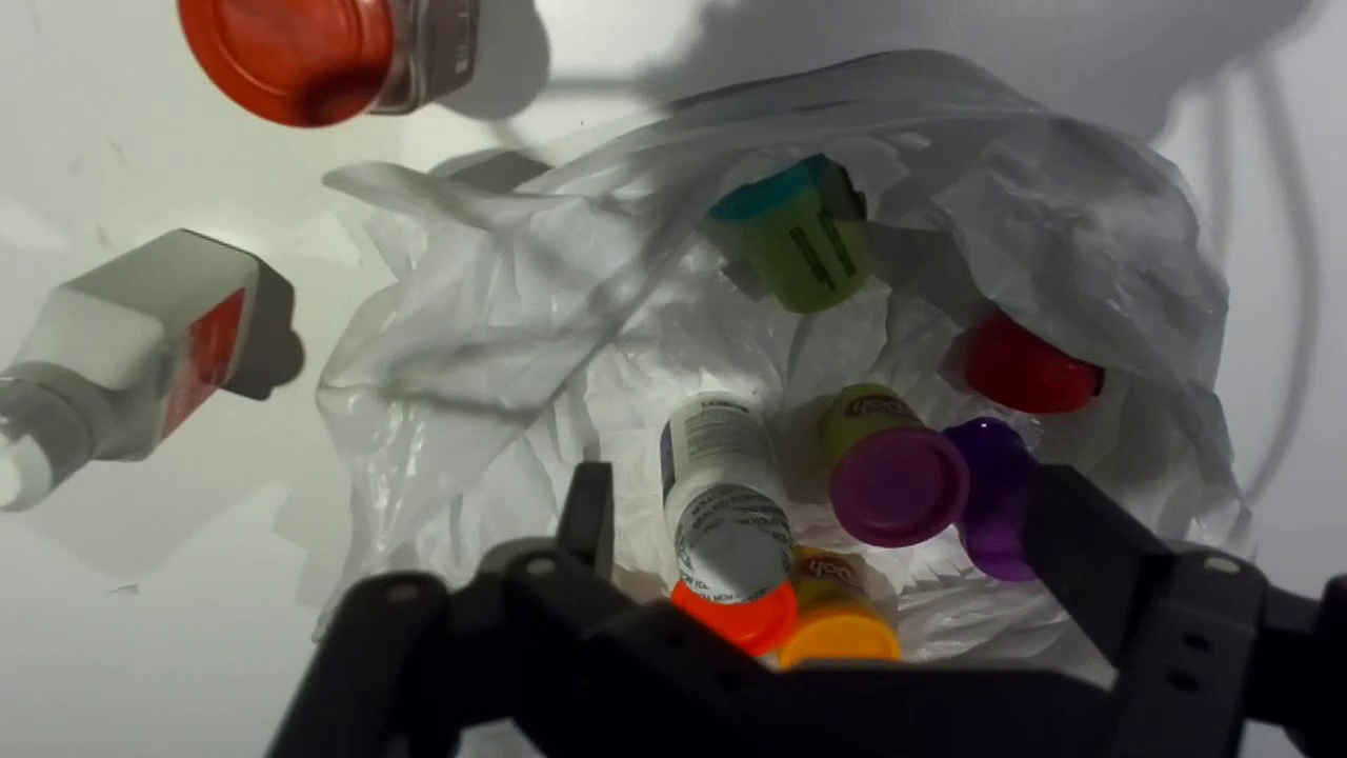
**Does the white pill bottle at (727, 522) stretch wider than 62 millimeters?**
No

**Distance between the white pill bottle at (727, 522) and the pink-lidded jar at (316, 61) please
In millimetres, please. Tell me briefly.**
Around 174 millimeters.

